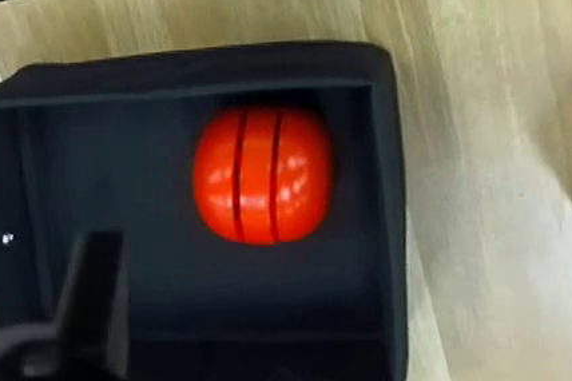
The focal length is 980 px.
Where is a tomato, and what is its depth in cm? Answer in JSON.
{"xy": [262, 177], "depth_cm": 36.7}
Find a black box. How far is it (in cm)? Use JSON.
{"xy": [181, 277], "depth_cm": 44.1}
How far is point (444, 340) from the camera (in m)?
0.434
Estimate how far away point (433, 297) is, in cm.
43.0
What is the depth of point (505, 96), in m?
0.401
